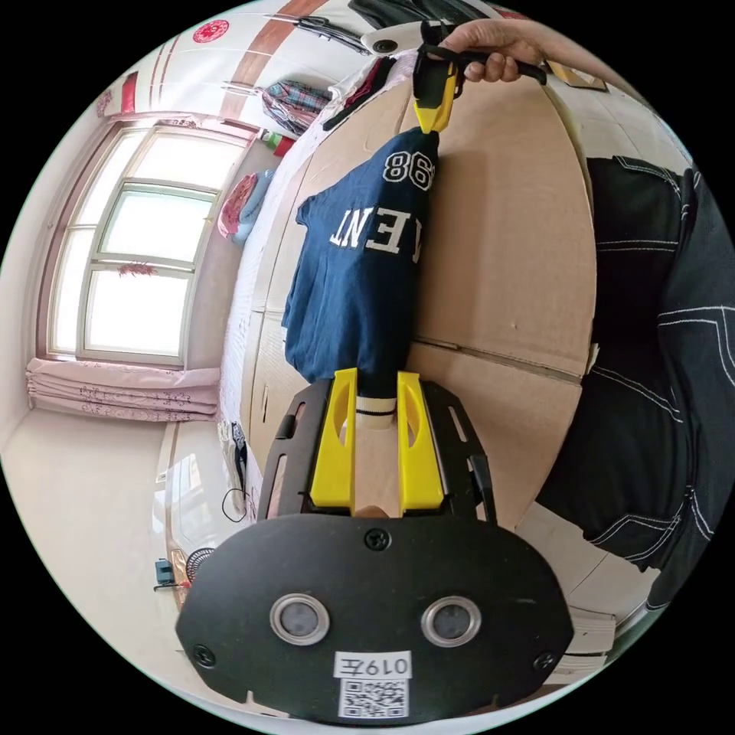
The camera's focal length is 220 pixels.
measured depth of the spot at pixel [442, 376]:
179 mm.
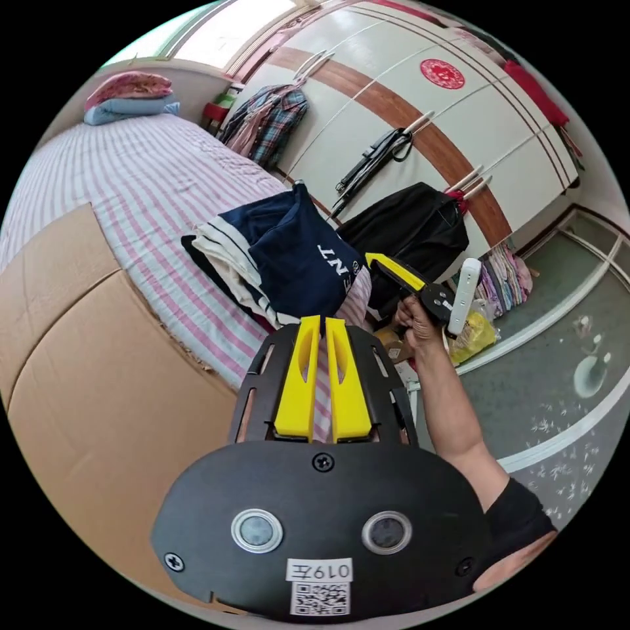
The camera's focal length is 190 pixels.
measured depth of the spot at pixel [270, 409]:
69 mm.
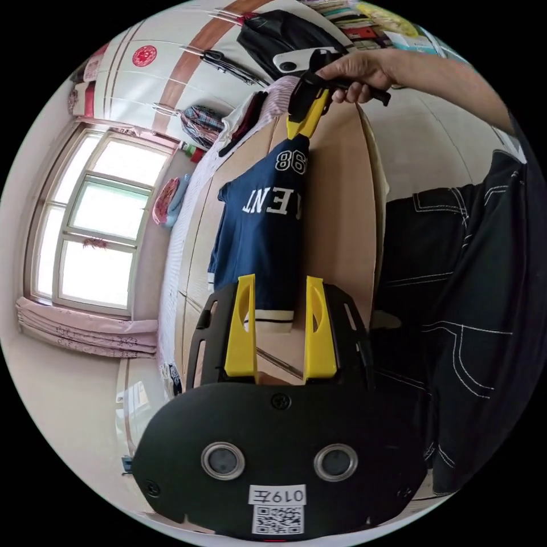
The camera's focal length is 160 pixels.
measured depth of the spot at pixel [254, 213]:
239 mm.
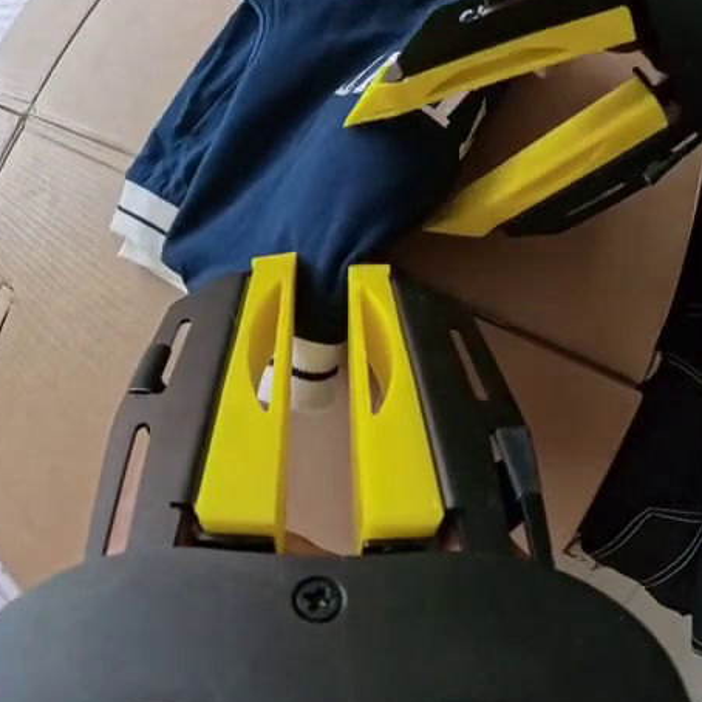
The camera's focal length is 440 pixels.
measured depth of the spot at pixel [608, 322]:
274 mm.
